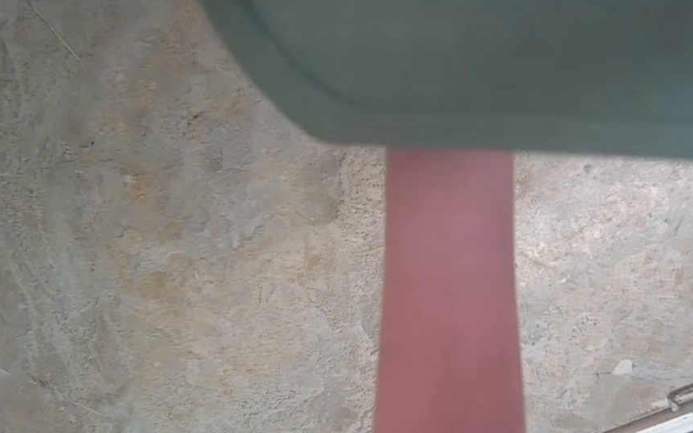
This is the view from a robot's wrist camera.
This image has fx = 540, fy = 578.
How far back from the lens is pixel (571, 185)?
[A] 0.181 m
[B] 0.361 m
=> A
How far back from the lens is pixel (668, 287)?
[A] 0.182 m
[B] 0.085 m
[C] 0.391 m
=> A
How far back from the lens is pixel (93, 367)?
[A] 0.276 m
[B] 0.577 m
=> A
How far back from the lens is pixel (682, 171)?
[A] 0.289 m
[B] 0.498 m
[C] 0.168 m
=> C
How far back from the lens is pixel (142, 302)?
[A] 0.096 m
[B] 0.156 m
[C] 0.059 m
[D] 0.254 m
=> D
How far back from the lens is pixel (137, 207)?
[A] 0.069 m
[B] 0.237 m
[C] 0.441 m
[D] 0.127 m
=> B
